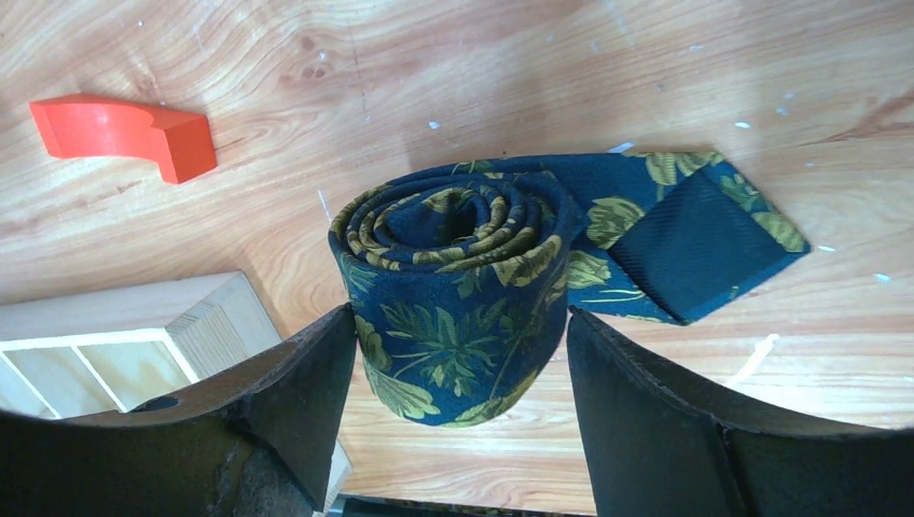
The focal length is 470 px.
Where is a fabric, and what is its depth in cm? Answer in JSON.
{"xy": [639, 236], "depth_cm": 17.1}
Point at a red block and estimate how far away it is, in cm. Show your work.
Pixel: (89, 124)
Opposite edges: (35, 120), (215, 154)
Span in pixels = √((215 - 35)² + (154 - 120)²) = 183 px
Actual span ≈ 8.0 cm
Distance from the camera = focal length · actual span / span in pixels = 470 · 8.0 / 183 = 20.5 cm
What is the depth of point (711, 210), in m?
0.16
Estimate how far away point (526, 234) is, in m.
0.13
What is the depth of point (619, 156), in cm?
16.2
